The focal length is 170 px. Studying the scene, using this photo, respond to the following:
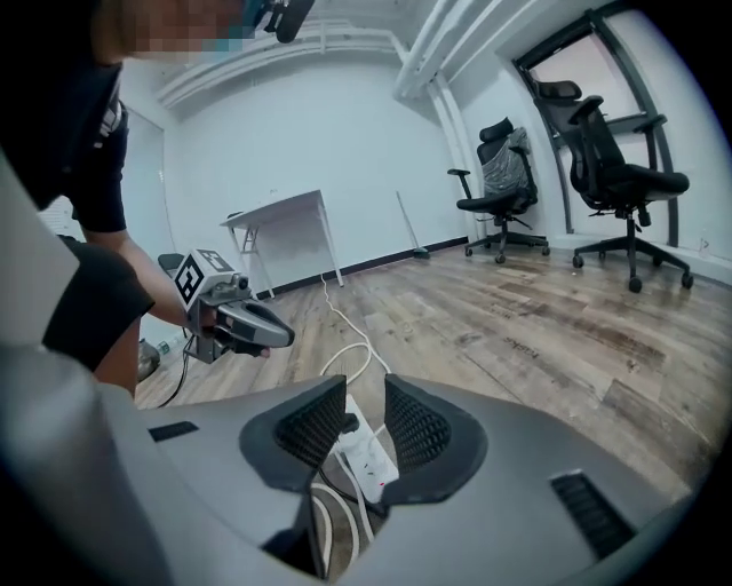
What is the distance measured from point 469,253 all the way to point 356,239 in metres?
1.146

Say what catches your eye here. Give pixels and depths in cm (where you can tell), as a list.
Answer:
- power strip [368,460]
- white table [286,207]: 128.1 cm

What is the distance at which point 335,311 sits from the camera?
0.919m

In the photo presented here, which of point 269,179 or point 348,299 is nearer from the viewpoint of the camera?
point 348,299

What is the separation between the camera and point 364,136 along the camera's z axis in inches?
62.09

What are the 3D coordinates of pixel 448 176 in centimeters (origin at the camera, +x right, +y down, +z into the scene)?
(109.2, -143.9, 184.3)

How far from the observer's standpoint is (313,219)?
170.6 centimetres

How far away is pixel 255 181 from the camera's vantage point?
4.940 feet

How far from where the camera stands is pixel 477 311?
562 millimetres

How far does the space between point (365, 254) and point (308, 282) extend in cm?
70.3

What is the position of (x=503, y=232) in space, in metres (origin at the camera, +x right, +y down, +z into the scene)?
(1.107, -0.446, 1.105)

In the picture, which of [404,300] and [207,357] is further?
[404,300]

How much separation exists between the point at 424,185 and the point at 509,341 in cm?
203.3

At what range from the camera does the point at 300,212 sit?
1537 mm

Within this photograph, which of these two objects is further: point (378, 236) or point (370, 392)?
point (378, 236)

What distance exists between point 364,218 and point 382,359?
1.657 m

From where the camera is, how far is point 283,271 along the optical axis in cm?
177.9

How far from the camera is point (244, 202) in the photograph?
1.537 metres
